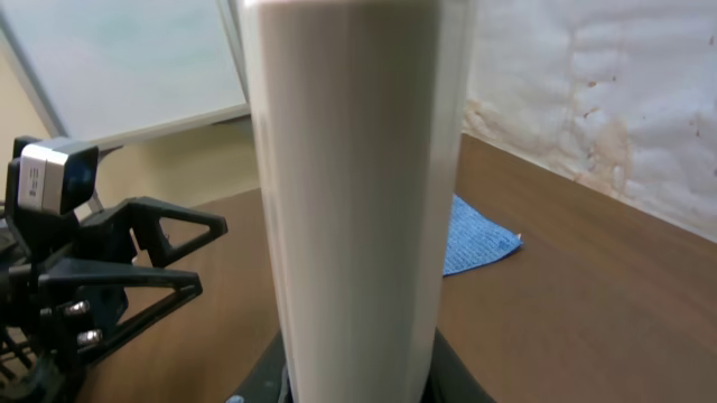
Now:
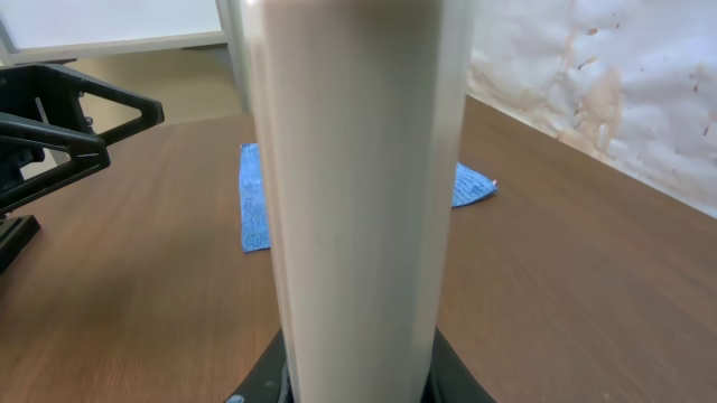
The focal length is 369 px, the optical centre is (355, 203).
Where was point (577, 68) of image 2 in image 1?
[583, 117]
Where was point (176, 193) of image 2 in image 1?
[228, 271]
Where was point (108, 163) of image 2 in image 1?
[201, 291]
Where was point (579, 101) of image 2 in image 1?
[590, 146]
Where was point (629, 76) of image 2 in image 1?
[633, 123]
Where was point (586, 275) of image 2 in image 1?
[618, 327]
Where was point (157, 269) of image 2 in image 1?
[222, 350]
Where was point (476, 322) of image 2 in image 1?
[518, 383]
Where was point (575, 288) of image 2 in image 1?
[609, 340]
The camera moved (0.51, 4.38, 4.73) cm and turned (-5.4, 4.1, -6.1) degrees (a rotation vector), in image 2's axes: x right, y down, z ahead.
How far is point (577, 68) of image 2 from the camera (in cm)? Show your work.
Same point in image 1: (583, 117)
Lens distortion: small
Without the rotation = (583, 117) rotated by (5.4, -4.1, 6.1) degrees = (562, 107)
Disparity in y = 107 - 68 = 39 px
Pixels from centre = 107 - 203 = -96 px
Depth = (focal length × move down - pixels from centre × move ahead) / disparity = (369 × 4.38 - (-96) × 4.73) / 39 = (1616.22 - (-454.08)) / 39 = 2070.3 / 39 = 53.1 cm
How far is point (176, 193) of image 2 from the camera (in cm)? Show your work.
Same point in image 1: (228, 271)
Lens distortion: small
Without the rotation = (228, 271) rotated by (5.4, -4.1, 6.1) degrees = (194, 222)
Disparity in y = 222 - 193 = 29 px
Pixels from centre = 222 - 203 = 19 px
Depth = (focal length × move down - pixels from centre × move ahead) / disparity = (369 × 4.38 - 19 × 4.73) / 29 = (1616.22 - 89.87) / 29 = 1526.35 / 29 = 52.6 cm
